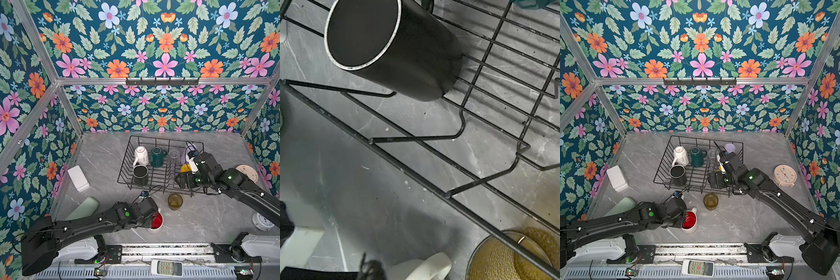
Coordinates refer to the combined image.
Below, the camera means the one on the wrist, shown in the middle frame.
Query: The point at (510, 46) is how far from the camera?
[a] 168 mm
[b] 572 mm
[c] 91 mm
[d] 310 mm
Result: d
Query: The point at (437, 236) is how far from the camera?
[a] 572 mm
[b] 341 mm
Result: b
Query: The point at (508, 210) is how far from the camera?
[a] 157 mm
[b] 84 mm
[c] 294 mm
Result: c
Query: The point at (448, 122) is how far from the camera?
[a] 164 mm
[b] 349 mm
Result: b
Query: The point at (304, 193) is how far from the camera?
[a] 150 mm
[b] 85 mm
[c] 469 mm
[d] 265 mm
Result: c
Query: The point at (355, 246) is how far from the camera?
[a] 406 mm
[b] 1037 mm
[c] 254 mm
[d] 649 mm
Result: a
